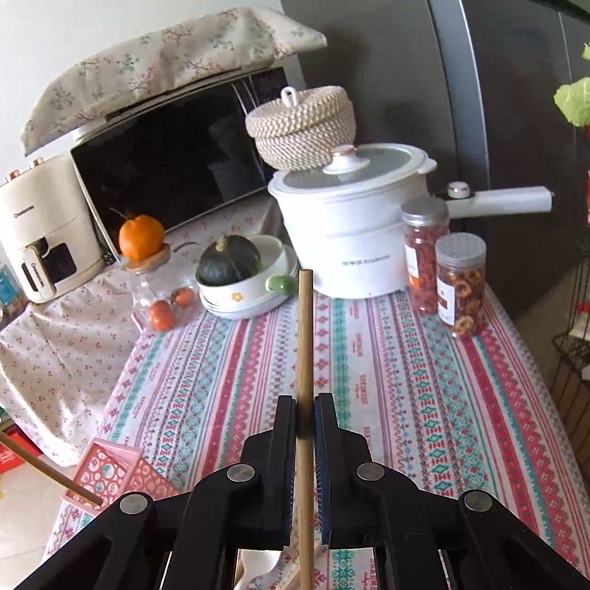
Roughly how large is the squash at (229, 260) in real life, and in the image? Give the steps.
Actual size ≈ 9.9 cm
Endpoints: (199, 260), (260, 260)
Apparent size = 260 - 199 = 61 px
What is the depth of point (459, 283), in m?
0.35
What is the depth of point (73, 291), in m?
0.64
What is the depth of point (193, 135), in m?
0.58
